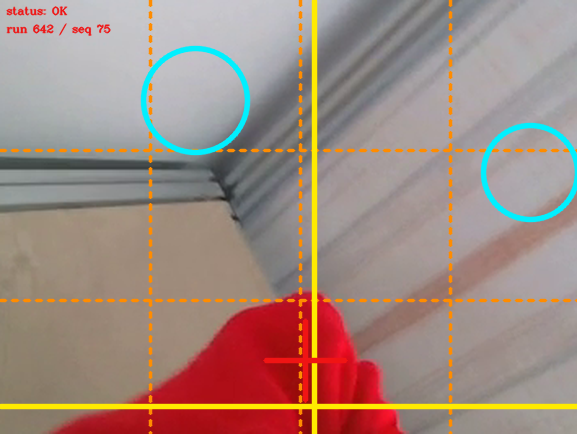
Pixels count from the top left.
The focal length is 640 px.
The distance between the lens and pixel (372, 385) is 8.4 centimetres.
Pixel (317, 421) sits 7.5 centimetres from the camera.
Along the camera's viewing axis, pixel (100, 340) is 54.8 centimetres out.
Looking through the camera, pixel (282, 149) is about 79.8 centimetres away.
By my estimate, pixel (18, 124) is 62.0 centimetres from the camera.
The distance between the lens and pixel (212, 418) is 7.2 centimetres.
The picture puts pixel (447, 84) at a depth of 68.0 centimetres.
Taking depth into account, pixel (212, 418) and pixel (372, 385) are 2.3 centimetres apart.
